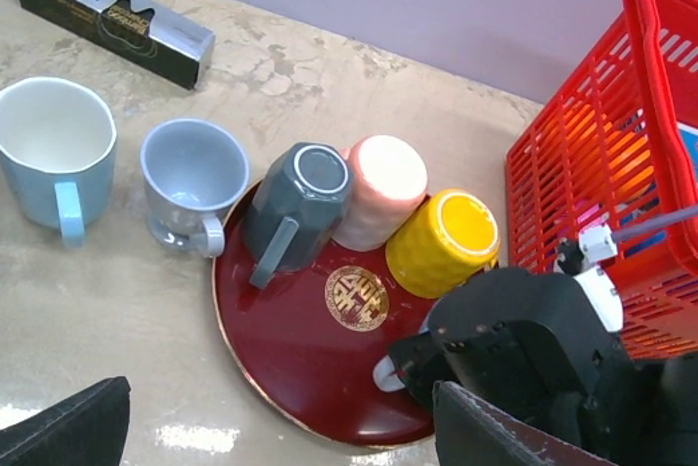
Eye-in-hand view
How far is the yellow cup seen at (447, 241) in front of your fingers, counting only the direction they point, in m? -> Around 0.283 m forward.
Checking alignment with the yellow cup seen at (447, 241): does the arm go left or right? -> That's right.
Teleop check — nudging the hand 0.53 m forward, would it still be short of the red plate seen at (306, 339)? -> nope
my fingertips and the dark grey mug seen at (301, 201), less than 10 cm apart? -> nope
